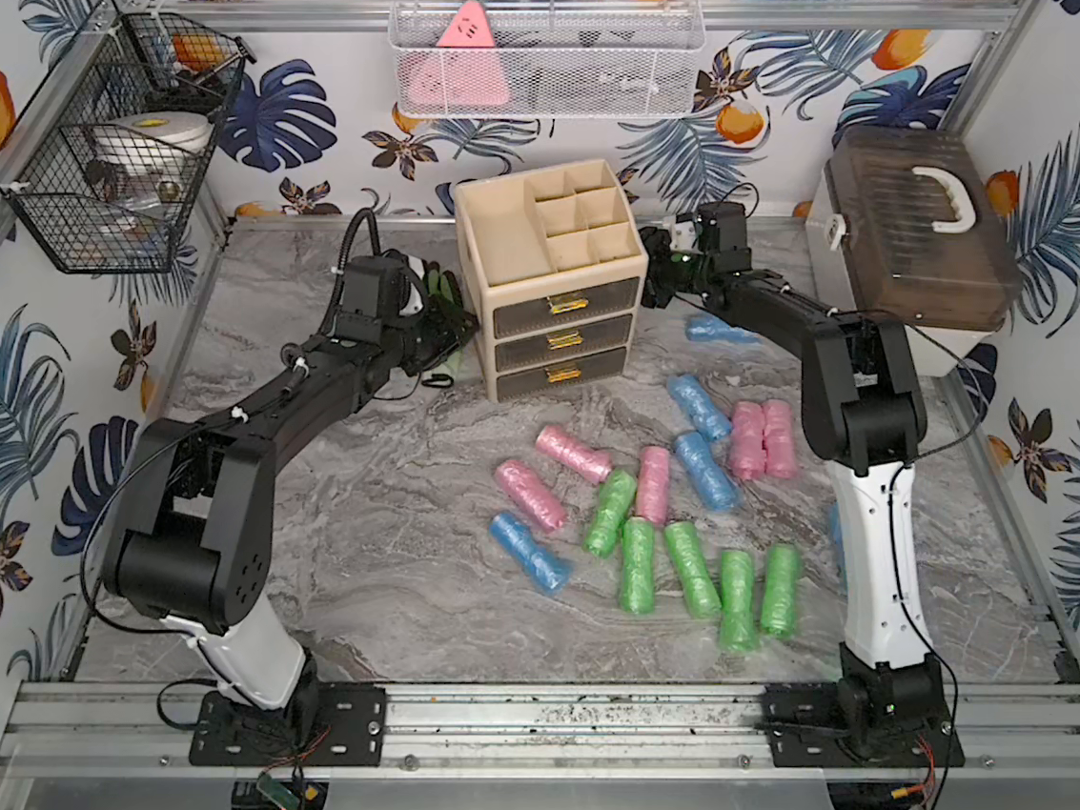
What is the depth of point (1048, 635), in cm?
83.2
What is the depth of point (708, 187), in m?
1.249
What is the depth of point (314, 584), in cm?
86.0
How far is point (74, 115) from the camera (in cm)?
81.2
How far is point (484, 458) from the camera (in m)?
0.963
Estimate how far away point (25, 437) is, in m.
0.798
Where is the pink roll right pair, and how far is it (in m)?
(746, 453), 0.935 m
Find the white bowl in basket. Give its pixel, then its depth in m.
(191, 133), 0.840 m
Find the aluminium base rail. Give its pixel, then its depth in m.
(716, 724), 0.767 m
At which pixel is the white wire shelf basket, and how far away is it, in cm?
(456, 56), 93.3 cm
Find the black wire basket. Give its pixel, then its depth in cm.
(105, 167), 81.7 cm
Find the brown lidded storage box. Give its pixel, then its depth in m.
(917, 216), 1.026 m
